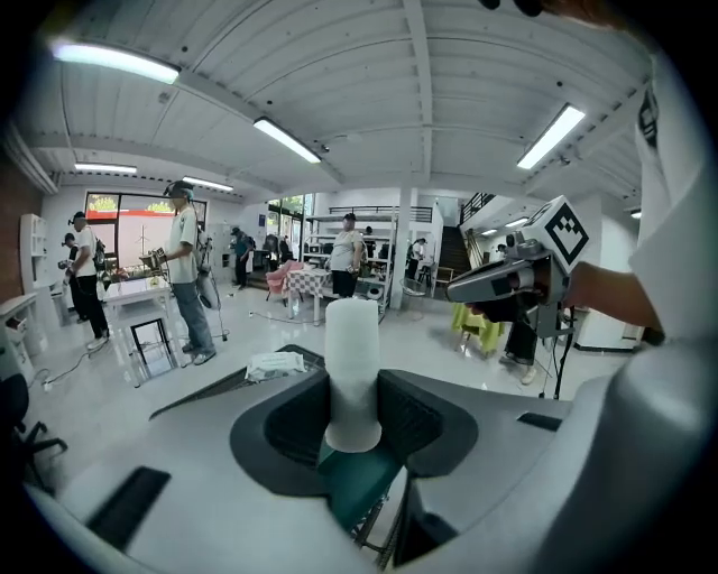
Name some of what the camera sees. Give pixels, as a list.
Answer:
- green box [357,494]
- cylinder [352,370]

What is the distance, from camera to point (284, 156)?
2542mm

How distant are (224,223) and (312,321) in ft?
13.908

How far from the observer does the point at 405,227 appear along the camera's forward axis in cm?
330.4

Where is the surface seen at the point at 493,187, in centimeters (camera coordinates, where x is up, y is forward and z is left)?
(198.5, 253.0, -271.6)

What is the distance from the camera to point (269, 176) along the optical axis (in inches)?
132.60

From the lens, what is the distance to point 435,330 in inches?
100.40

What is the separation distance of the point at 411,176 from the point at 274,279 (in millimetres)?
3506

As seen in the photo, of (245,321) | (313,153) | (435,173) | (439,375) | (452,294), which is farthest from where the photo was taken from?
(435,173)

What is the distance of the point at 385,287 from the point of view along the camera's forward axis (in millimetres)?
3184

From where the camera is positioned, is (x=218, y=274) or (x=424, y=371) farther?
(x=218, y=274)

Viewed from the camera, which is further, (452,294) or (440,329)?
(440,329)

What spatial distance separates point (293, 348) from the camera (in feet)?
2.369

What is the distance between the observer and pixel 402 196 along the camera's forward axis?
3173 millimetres

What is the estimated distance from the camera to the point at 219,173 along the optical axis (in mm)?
2479

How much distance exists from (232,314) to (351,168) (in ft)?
11.707

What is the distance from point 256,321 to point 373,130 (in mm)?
3229

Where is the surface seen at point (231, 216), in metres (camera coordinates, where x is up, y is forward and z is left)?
(2.119, 4.193, 3.723)
